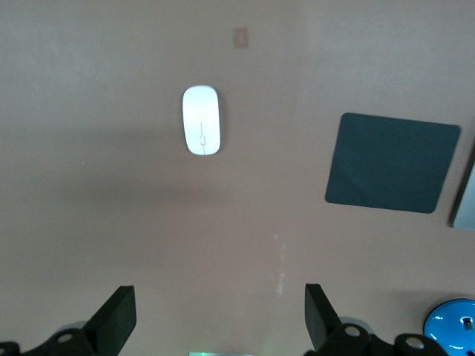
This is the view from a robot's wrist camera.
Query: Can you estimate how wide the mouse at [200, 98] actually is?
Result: about 59 millimeters
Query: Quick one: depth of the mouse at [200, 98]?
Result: about 464 millimeters
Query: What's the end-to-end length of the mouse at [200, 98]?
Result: about 115 millimeters
